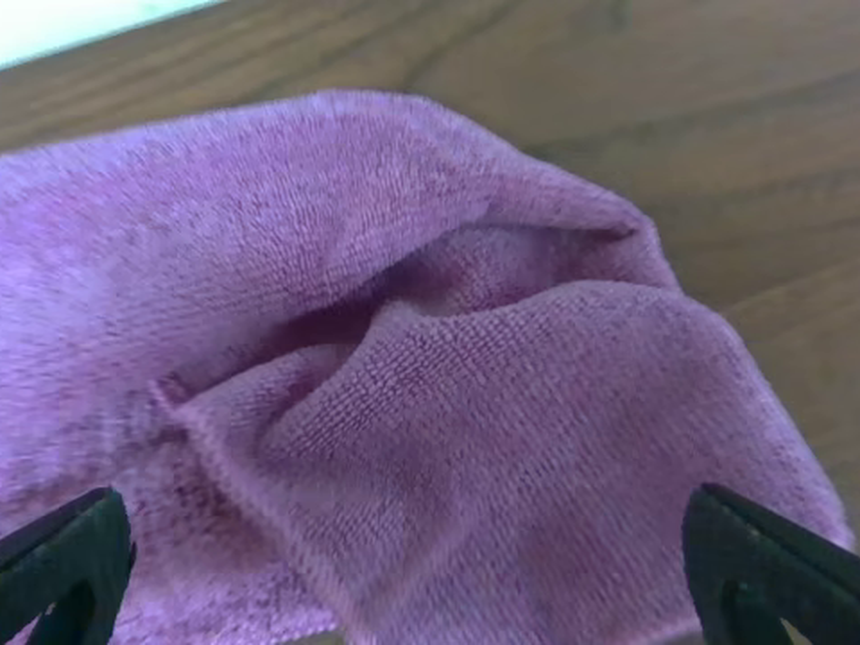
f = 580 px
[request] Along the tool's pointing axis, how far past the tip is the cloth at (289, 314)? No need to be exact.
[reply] 0.06 m
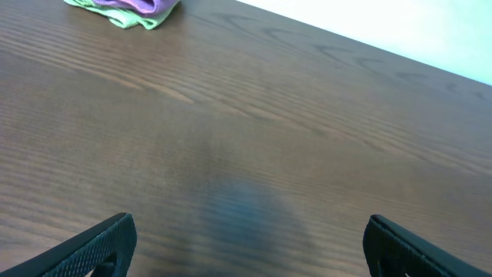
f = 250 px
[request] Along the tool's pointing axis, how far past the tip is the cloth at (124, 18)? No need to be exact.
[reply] 0.33 m
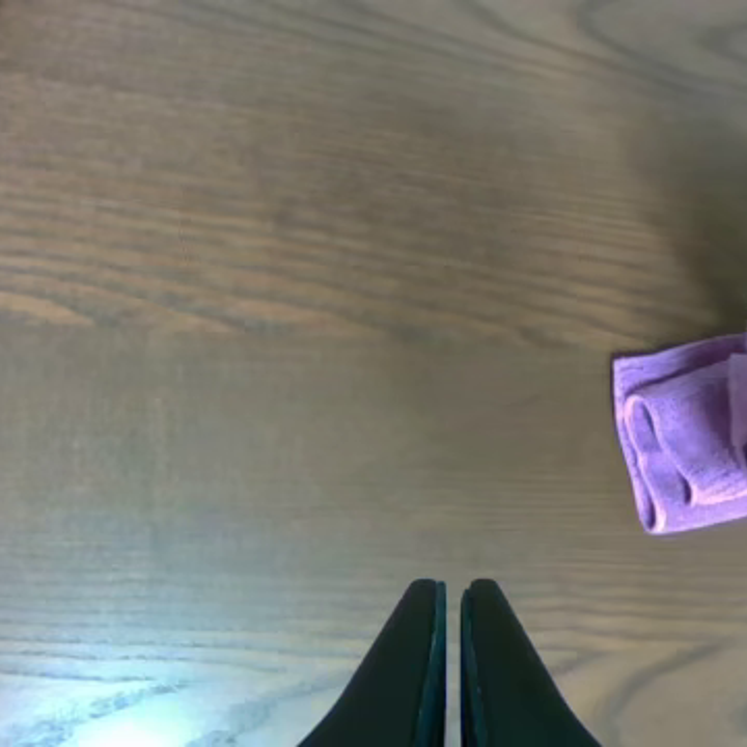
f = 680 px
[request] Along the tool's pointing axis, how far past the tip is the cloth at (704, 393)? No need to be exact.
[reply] 0.30 m
